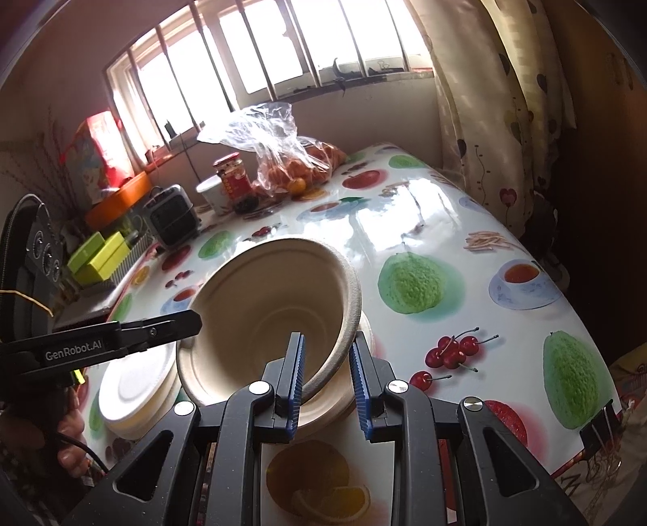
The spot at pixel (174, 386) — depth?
Roughly 8.3 inches from the viewpoint.

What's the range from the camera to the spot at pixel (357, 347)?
That's 4.2 inches.

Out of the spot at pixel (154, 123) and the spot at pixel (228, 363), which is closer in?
The spot at pixel (228, 363) is the nearer one.

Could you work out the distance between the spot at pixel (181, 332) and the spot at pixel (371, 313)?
That's roughly 6.7 inches.

